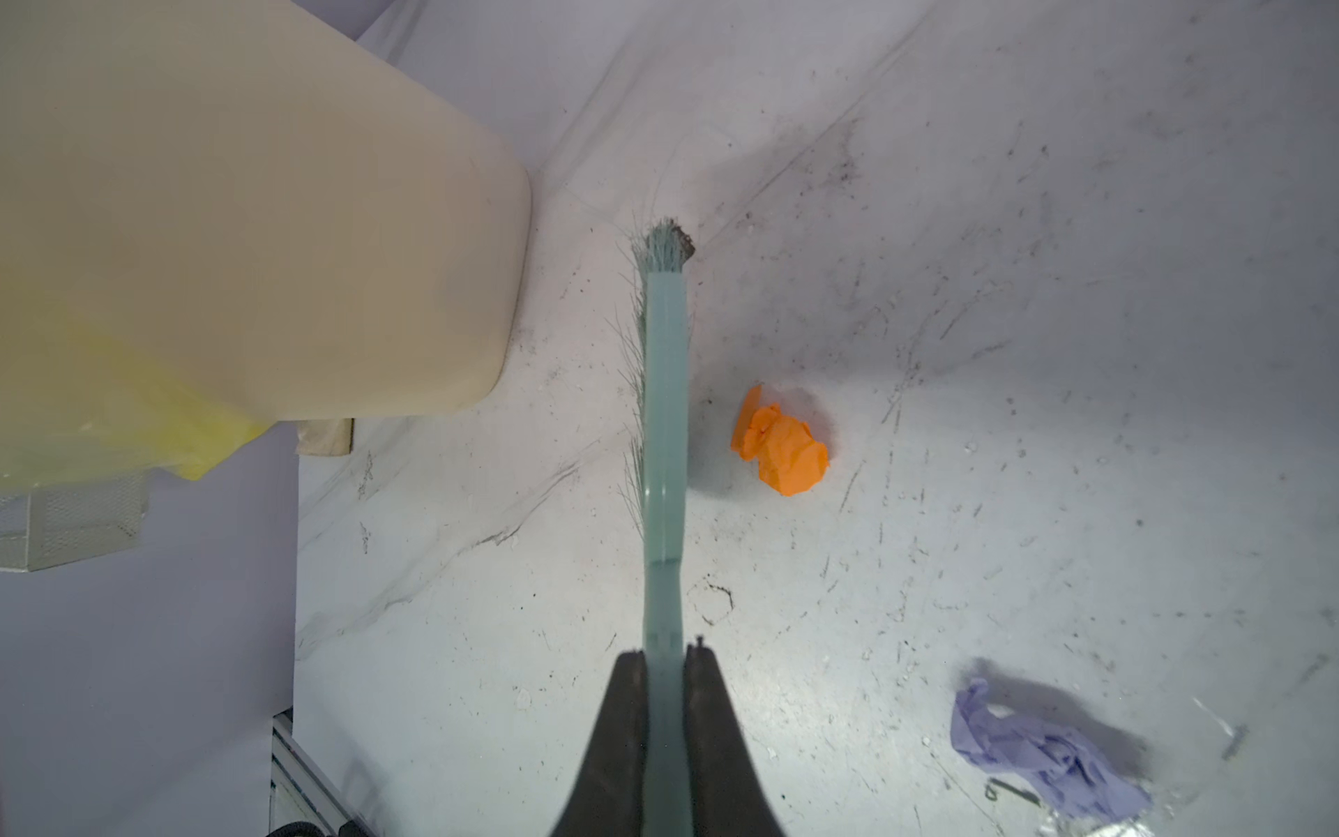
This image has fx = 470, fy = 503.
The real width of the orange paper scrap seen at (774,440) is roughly 25 millimetres.
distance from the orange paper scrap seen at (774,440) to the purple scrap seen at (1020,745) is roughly 118 millimetres
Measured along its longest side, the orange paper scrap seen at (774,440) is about 43 millimetres.
